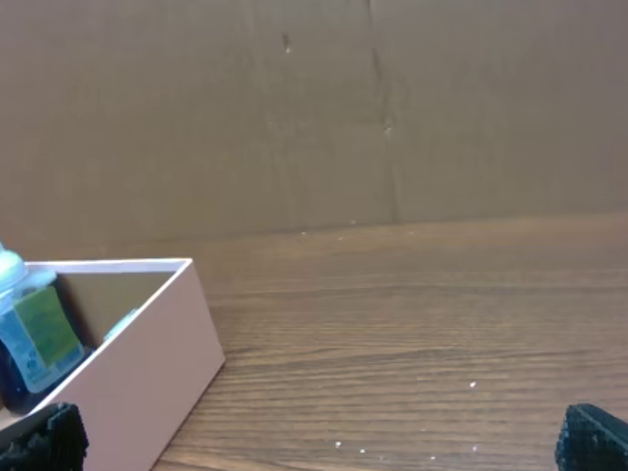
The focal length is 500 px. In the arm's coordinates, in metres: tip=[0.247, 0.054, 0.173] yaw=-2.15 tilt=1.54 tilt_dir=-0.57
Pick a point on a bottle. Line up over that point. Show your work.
Bottle: pixel (13, 314)
Where the gripper would land: below the picture
Offset right in the picture ~ -0.272 m
Offset up in the picture ~ 0.266 m
Picture right, in the arm's axes = (cos(yaw), sin(yaw)) = (cos(-2.15), sin(-2.15)) = (-0.547, -0.837)
Picture up, in the arm's axes = (-sin(yaw), cos(yaw)) = (0.837, -0.547)
Move = offset right * picture right + offset up * picture up = -0.272 * (-0.547, -0.837) + 0.266 * (0.837, -0.547) = (0.371, 0.082) m
New position = tip + move = (0.247, 0.054) + (0.371, 0.082) = (0.618, 0.136) m
Distance to move = sqrt(0.371**2 + 0.082**2) = 0.380 m
Lined up already (within 0.02 m)? 0.380 >= 0.02, so no
